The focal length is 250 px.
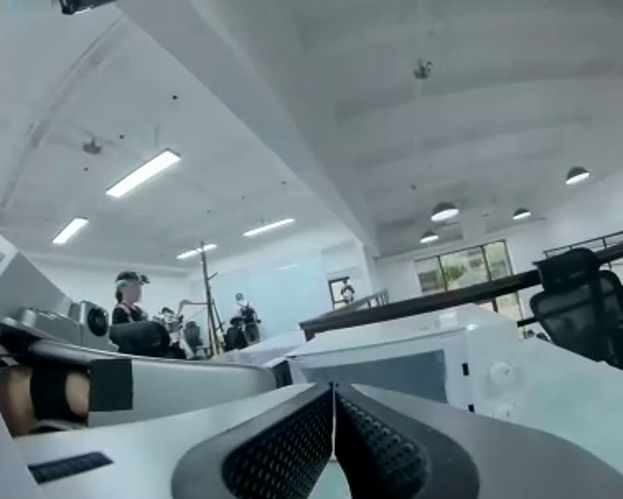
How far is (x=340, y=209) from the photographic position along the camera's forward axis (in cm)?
311.6

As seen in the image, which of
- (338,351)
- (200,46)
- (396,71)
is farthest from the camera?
(396,71)

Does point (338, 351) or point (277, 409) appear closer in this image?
point (277, 409)

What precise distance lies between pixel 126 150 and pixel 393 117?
12.782 ft

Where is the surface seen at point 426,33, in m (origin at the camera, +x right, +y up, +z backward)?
(1.172, 2.382, -2.060)

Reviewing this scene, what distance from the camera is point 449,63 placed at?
2.418 metres

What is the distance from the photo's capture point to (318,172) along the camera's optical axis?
213.2 centimetres

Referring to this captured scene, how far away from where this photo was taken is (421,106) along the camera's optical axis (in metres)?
3.144

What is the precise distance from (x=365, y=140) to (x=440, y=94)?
4.455 ft

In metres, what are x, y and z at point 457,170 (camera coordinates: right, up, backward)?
(3.133, 1.765, -4.753)

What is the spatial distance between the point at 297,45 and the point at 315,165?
1239 millimetres

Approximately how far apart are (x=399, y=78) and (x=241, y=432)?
3.629 metres

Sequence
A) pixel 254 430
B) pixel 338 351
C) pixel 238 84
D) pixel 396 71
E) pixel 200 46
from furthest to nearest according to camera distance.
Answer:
pixel 396 71 → pixel 238 84 → pixel 200 46 → pixel 338 351 → pixel 254 430

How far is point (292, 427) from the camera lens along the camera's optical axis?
7.6cm

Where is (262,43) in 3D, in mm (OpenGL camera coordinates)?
(-311, 1204, -1234)

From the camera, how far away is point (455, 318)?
18.09 inches

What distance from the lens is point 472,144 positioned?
3.912 m

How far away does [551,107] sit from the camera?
9.421 ft

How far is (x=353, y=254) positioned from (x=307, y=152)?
13.646 ft

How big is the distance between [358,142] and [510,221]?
14.901 ft

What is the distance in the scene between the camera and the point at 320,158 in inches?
82.63

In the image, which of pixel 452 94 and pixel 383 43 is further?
pixel 452 94
